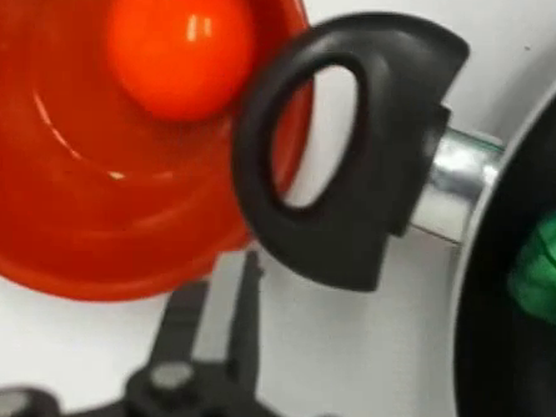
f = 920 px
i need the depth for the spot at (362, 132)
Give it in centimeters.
26.4 centimeters
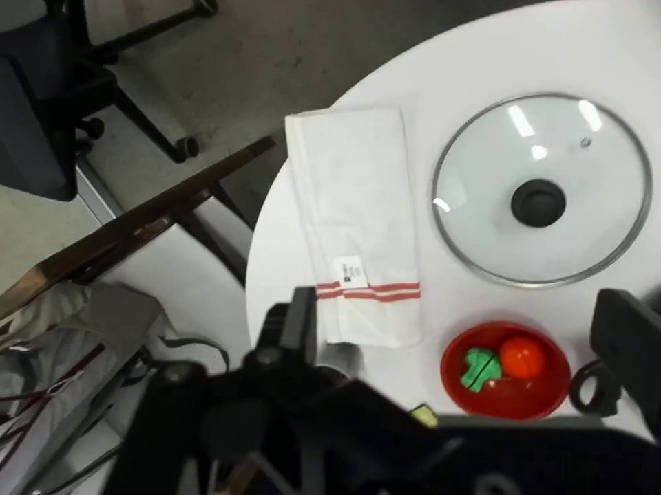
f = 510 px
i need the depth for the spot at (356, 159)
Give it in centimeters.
63.6 centimeters
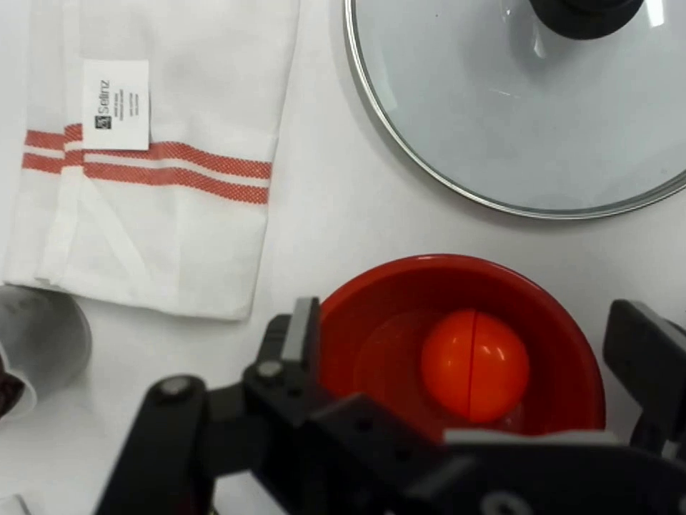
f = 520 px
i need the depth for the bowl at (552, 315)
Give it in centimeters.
25.0 centimeters
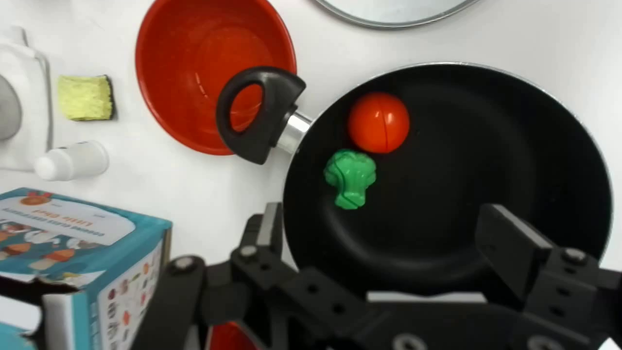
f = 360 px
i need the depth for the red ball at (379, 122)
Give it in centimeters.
30.6 centimeters
